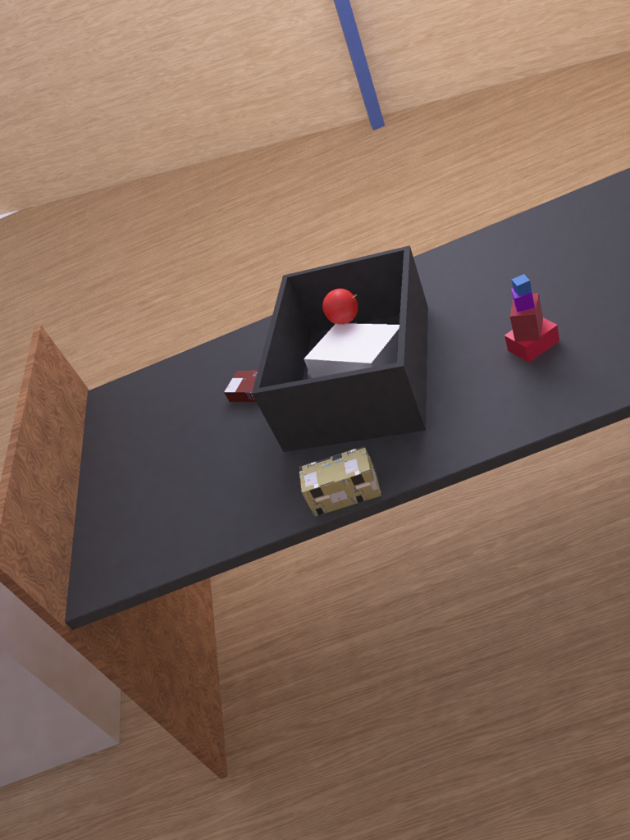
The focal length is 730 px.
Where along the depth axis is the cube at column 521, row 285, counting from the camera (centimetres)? 136
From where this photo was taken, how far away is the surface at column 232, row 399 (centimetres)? 168
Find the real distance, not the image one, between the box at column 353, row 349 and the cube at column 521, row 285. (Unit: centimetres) 34
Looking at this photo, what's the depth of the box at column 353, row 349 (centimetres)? 147
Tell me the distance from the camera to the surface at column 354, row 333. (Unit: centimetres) 152
